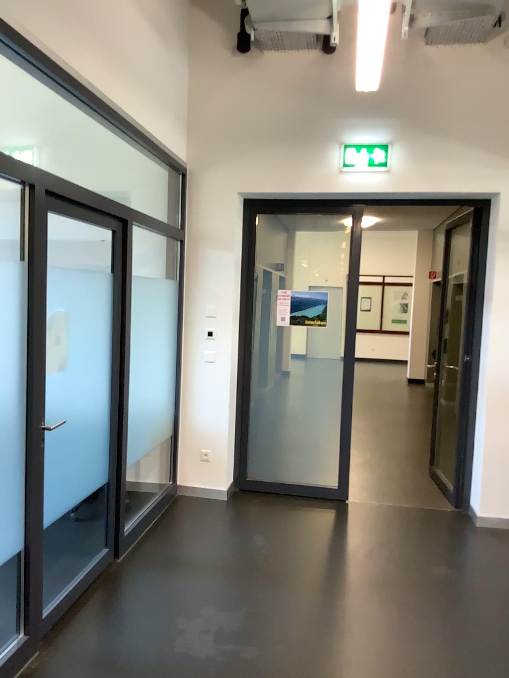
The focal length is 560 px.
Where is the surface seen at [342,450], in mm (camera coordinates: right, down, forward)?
(719, 965, 4562)

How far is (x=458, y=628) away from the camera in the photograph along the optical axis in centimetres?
281

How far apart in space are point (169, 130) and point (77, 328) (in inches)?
73.3

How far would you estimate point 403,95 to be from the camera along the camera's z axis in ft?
13.4

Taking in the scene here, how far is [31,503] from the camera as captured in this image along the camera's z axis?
7.82 feet

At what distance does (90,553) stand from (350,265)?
281 cm

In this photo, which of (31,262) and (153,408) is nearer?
(31,262)

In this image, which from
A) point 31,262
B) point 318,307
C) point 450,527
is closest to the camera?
point 31,262

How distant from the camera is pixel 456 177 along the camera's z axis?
4062mm

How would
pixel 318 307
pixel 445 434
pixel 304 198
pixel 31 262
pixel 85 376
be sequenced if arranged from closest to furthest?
pixel 31 262, pixel 85 376, pixel 304 198, pixel 318 307, pixel 445 434

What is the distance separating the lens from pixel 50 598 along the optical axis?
8.74 feet

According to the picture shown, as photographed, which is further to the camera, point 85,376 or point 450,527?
point 450,527

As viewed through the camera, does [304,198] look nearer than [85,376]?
No

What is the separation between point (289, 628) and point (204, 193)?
3080 mm

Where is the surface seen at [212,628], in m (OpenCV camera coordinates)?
(-0.20, 1.44, 2.73)

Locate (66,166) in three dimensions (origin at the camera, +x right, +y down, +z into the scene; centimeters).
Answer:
(-138, -122, 415)

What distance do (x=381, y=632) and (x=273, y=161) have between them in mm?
3210

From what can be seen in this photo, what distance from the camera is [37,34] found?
7.60 feet

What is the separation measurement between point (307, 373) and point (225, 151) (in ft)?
6.31

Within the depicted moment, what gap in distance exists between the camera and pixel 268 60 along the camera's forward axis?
13.9 ft

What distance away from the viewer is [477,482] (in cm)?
422

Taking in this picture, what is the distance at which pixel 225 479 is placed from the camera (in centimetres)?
451

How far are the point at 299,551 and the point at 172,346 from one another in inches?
73.8
